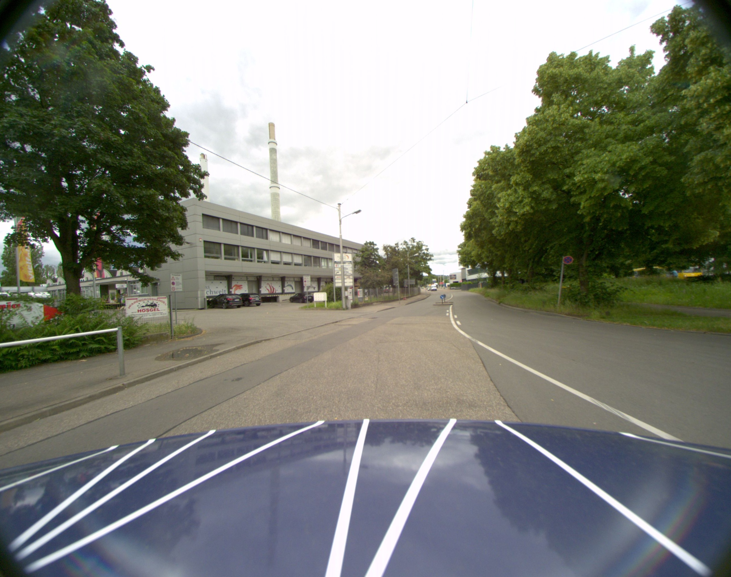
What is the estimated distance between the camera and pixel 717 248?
18.9 metres

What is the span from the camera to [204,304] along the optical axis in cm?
2897

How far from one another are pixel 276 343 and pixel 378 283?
984 inches

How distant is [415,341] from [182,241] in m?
9.69

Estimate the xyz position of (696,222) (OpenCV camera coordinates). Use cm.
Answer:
(1719, -356, 1338)

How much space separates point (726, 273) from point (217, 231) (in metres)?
45.1

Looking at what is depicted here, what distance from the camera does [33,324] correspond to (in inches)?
246

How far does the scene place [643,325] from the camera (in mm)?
9343

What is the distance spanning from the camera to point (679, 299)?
14.6 metres

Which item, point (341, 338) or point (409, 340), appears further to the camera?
point (341, 338)

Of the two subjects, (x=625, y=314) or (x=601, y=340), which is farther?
(x=625, y=314)

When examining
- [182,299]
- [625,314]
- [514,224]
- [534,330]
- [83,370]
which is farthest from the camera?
[182,299]

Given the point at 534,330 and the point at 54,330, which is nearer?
the point at 54,330

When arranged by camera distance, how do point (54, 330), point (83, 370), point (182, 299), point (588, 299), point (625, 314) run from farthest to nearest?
point (182, 299) > point (588, 299) > point (625, 314) > point (54, 330) > point (83, 370)

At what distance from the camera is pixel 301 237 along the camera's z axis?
44.3 m

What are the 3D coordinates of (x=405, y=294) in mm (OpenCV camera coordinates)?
(6937, 641, 46084)

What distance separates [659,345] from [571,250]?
9.45m

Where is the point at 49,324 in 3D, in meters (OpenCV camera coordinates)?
(-8.05, 0.85, 6.52)

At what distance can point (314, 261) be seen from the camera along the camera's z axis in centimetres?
4690

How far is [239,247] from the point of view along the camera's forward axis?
33664 millimetres

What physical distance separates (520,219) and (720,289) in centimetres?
1405

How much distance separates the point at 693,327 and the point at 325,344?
1179 centimetres

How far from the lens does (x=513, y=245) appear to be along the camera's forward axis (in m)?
23.2
